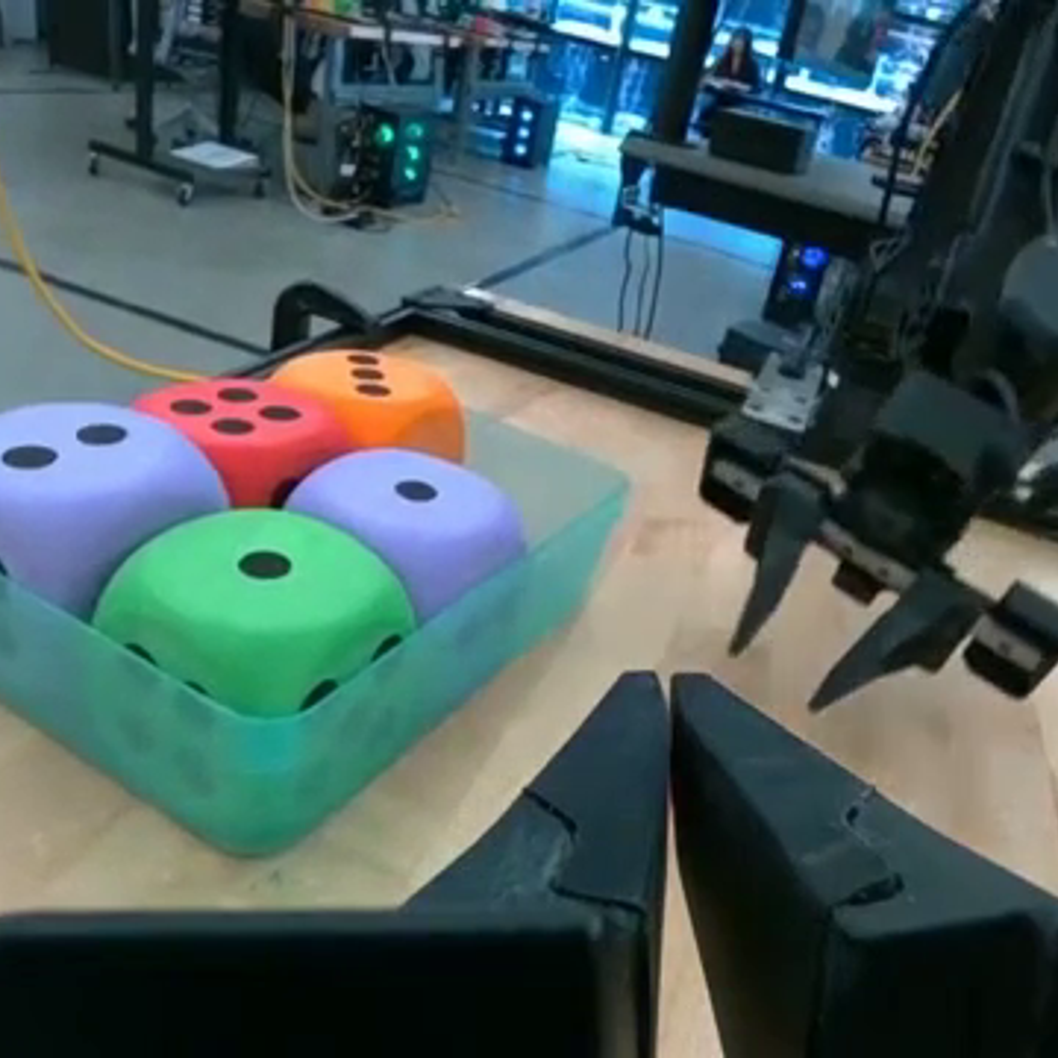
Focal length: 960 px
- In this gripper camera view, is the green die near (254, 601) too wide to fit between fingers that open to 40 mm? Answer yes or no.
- Yes.
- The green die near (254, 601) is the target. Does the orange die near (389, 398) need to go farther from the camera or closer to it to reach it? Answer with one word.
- Closer.
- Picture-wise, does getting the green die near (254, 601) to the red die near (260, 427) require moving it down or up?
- Up.
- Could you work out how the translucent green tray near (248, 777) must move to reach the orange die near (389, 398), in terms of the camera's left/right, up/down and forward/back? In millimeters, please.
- Right 12 mm; up 138 mm; forward 156 mm.
